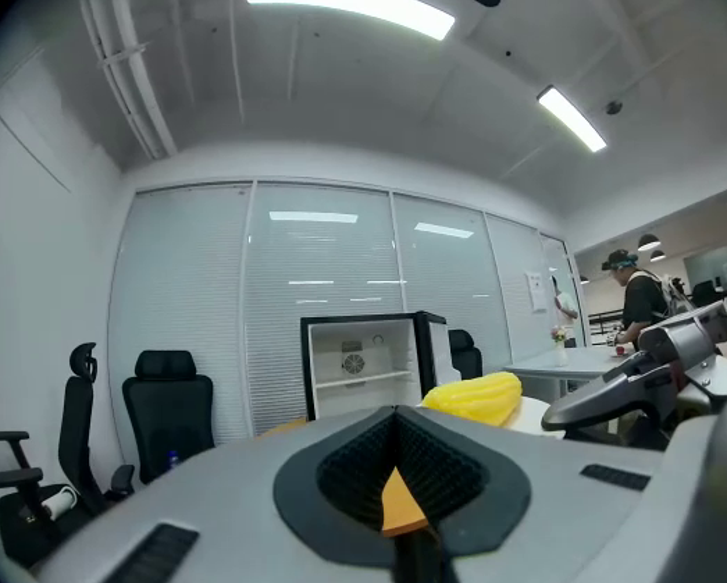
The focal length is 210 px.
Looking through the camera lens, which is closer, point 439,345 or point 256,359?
point 439,345

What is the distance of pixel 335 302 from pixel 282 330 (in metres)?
0.369

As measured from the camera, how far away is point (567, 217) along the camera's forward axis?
2626 millimetres

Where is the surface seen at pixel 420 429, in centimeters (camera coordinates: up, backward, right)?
(-6.1, -7.9, 2.4)

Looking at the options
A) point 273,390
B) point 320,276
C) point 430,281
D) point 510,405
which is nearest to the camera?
point 510,405

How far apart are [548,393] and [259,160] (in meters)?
3.533

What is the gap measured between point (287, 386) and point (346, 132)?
87.69 inches

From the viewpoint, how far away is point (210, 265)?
1239mm

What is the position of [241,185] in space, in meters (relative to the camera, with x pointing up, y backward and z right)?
(0.801, -1.436, -0.940)

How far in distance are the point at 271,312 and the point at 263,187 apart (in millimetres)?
958

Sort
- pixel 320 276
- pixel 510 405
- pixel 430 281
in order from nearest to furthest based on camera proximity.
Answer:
1. pixel 510 405
2. pixel 320 276
3. pixel 430 281

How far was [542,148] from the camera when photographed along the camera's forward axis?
2027mm

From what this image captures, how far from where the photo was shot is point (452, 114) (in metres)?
2.061

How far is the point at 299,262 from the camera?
1.375 meters

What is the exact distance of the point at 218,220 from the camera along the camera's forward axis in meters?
1.326

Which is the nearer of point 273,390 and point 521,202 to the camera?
point 273,390

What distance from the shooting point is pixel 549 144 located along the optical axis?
6.413 feet

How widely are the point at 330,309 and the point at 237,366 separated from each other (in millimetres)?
665

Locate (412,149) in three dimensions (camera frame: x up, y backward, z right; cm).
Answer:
(153.0, -198.6, 47.6)

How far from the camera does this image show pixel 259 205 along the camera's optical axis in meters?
1.423

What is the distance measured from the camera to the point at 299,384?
1.181m

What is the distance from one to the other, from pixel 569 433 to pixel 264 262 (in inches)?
58.83

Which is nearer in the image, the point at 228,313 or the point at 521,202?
the point at 228,313
